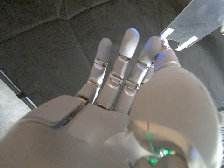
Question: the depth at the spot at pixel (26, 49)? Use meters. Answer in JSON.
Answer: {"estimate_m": 0.485}

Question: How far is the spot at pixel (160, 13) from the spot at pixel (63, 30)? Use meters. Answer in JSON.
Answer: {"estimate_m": 0.417}

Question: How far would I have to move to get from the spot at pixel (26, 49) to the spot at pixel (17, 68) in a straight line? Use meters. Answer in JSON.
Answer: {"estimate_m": 0.097}

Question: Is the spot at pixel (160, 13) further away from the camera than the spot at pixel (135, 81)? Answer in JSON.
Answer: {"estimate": true}

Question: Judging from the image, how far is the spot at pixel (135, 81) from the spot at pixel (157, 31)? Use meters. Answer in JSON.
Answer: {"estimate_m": 0.450}

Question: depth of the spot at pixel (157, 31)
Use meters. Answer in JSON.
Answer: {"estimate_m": 0.461}

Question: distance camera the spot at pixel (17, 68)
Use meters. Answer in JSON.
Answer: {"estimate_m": 0.519}

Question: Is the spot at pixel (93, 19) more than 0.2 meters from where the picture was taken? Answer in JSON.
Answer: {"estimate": true}

